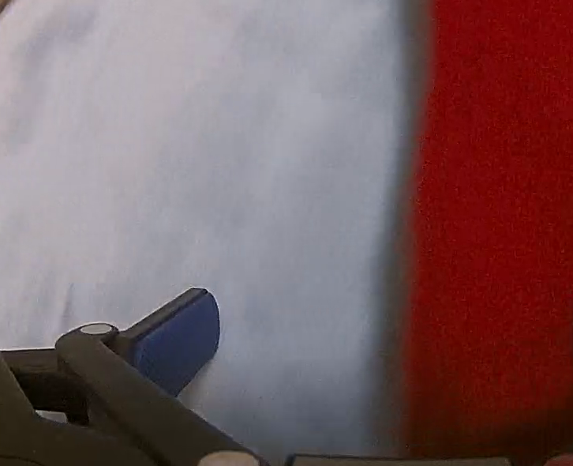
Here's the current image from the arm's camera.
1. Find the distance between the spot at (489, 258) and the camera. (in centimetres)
15.0cm
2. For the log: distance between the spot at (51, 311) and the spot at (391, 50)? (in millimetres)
151mm
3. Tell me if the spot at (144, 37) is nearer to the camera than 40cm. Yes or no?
Yes
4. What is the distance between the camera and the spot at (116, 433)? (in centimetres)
7.9cm
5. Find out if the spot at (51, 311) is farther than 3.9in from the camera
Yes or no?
Yes
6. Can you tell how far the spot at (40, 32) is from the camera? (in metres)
0.244m
